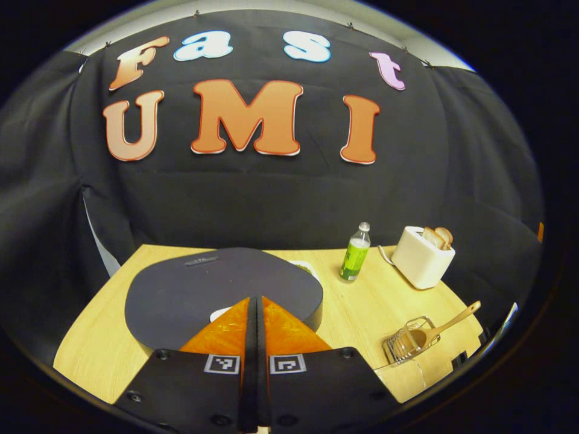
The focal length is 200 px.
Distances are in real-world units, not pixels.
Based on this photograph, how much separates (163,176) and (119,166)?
0.245 meters

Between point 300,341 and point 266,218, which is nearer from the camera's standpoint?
point 300,341

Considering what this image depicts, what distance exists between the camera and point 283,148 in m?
0.589

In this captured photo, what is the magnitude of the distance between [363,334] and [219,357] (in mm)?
437

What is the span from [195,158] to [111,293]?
58.0 cm

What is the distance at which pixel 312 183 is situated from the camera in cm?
64.3

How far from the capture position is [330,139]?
1.908ft

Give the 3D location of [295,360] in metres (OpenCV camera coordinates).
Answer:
(0.007, 0.075, 0.066)

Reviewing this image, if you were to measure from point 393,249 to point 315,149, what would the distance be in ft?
1.943

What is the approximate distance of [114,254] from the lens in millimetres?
711

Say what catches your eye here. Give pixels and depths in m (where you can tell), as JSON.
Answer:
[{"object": "wooden table", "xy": [367, 301], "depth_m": 0.473}, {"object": "spoon", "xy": [448, 325]}, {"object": "dark grey rice cooker", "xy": [222, 289]}]

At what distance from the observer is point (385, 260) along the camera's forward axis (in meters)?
0.699

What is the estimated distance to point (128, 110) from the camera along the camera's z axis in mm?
439

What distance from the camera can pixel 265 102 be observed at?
0.513m

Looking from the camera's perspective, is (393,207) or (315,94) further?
(393,207)

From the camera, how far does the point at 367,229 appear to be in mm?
484

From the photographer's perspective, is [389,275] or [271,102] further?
[389,275]

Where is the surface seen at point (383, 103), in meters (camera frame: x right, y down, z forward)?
(0.353, -0.433, 0.502)
